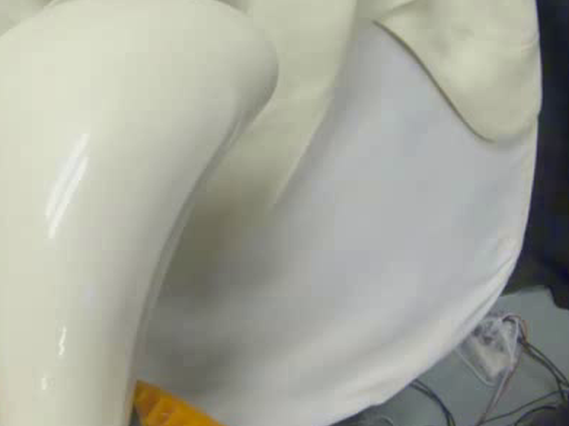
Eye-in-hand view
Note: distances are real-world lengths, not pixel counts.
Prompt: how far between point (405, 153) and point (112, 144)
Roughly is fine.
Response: Approximately 7 inches

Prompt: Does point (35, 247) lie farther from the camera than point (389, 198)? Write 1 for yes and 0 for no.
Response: 0

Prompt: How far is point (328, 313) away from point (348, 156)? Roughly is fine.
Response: Approximately 4 inches

